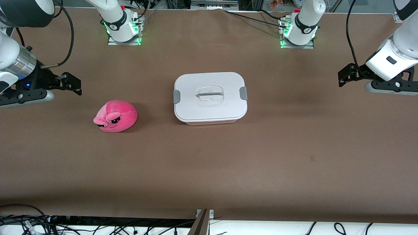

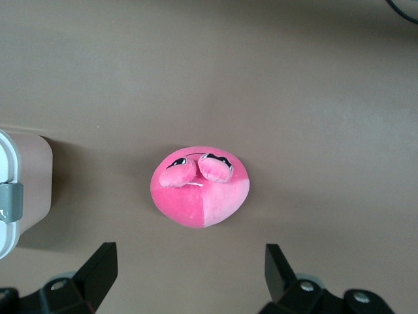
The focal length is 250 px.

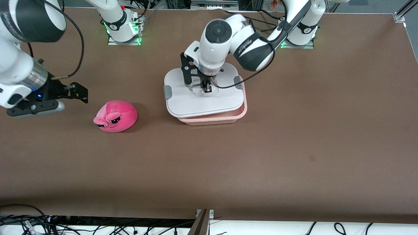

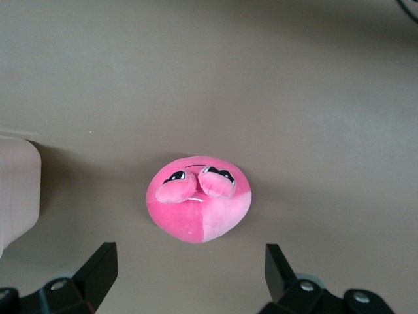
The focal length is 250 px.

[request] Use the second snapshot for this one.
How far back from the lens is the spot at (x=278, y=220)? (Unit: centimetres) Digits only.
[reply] 56.9
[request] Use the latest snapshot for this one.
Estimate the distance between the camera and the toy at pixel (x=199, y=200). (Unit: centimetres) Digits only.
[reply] 38.0
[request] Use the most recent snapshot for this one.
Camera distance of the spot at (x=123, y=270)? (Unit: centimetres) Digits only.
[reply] 55.1
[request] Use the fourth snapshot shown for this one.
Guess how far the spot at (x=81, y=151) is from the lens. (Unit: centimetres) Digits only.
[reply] 51.7
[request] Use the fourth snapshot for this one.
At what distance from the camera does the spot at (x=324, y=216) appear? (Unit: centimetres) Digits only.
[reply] 53.9
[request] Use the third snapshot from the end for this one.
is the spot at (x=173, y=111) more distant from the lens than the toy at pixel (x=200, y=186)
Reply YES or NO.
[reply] YES.
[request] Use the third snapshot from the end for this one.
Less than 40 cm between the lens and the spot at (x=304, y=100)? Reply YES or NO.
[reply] NO.
